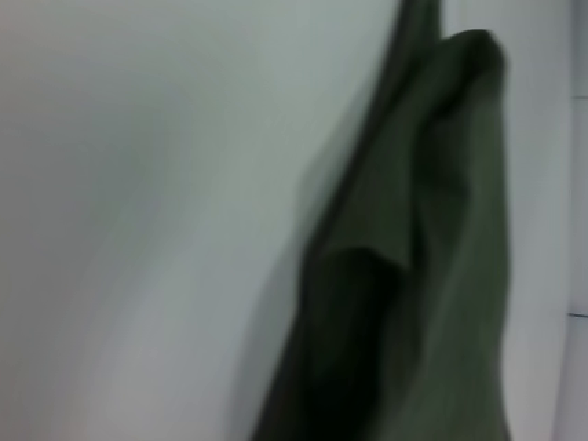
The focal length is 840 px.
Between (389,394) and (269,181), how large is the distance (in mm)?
73

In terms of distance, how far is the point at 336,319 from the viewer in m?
0.247

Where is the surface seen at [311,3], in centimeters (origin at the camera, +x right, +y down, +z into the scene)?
(0.5, -6.1, 23.4)

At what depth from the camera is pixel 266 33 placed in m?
0.206

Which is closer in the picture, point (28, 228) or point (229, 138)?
point (28, 228)

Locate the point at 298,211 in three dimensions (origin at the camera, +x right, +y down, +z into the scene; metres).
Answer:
(0.001, -0.002, 0.234)

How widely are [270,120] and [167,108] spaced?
52mm

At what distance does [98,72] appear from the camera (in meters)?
0.141

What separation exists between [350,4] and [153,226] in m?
0.133

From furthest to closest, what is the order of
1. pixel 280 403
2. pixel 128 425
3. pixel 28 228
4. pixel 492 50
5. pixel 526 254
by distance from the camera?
pixel 526 254
pixel 492 50
pixel 280 403
pixel 128 425
pixel 28 228

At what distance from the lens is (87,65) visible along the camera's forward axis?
0.138 m

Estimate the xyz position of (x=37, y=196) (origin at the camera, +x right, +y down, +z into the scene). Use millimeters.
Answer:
(-40, -4, 129)

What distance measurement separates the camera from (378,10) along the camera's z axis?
291 mm

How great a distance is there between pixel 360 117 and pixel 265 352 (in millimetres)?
97

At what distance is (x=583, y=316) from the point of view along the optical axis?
4.271 ft

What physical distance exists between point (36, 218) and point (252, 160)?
0.268 ft

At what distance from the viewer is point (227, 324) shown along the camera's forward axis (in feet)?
0.643

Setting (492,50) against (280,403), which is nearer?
(280,403)

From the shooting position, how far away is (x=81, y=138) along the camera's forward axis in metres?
0.138

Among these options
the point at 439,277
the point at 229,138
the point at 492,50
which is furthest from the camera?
the point at 492,50

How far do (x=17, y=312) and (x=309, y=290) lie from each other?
12.8 centimetres

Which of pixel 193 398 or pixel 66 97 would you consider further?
pixel 193 398

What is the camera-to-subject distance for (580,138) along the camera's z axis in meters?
1.105
